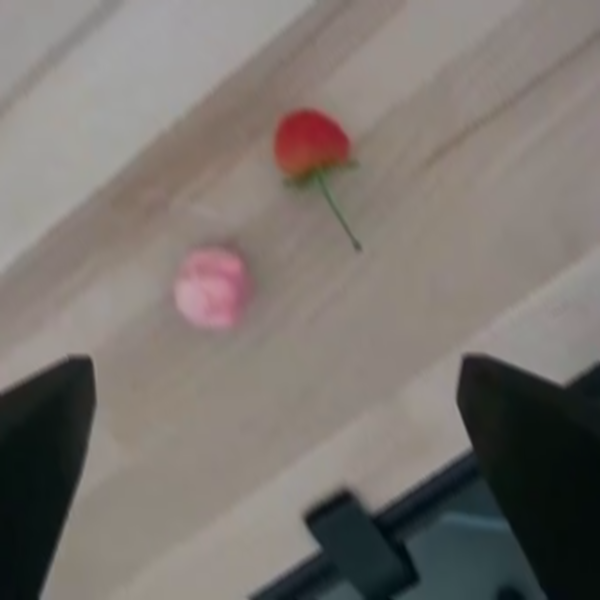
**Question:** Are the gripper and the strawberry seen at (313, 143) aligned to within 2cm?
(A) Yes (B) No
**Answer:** B

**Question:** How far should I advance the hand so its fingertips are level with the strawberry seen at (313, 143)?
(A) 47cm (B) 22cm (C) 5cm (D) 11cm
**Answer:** D

